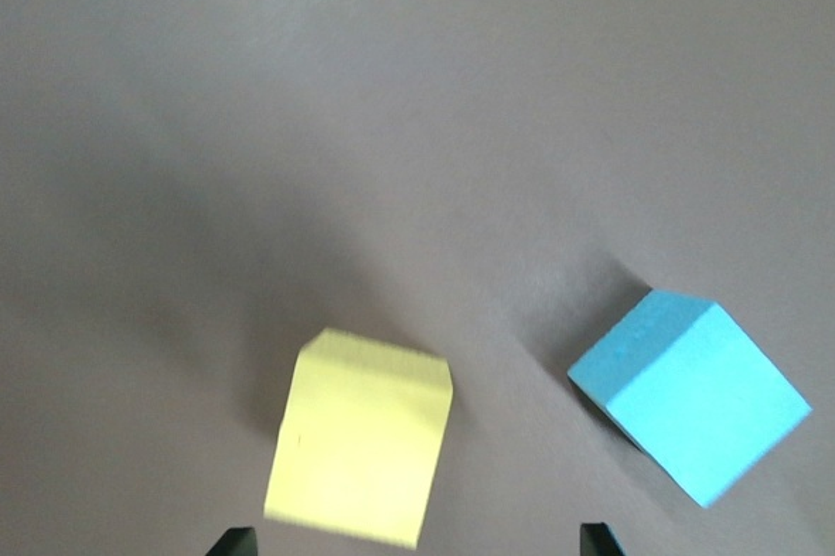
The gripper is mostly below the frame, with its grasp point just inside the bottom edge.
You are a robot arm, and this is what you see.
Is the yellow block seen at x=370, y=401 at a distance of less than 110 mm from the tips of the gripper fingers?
yes
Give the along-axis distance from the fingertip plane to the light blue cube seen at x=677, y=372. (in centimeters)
5.2
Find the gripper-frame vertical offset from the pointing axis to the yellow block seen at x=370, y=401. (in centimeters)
2.9 up
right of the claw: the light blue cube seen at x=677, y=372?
yes
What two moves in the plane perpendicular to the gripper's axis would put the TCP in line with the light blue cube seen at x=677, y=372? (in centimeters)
9.7 right, then 3.8 up
